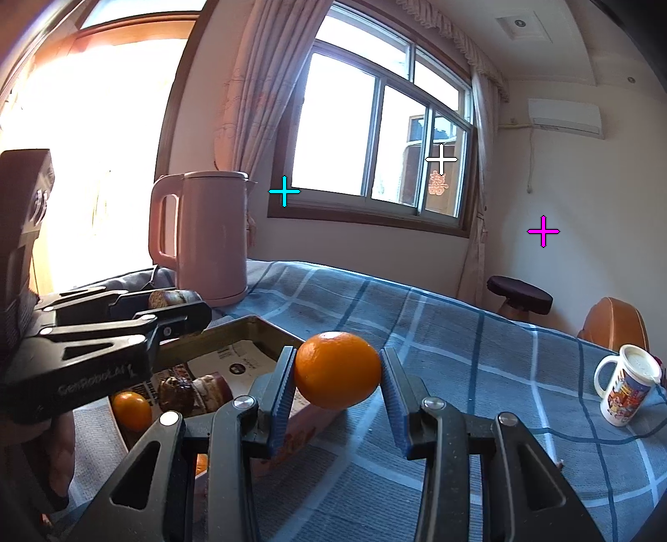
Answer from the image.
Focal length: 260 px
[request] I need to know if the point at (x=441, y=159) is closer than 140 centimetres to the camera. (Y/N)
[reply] N.
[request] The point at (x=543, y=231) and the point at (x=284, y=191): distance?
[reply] About 218.2 centimetres.
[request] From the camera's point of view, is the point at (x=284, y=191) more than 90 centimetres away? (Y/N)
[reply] Y.
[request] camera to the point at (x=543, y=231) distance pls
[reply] About 169.9 centimetres.
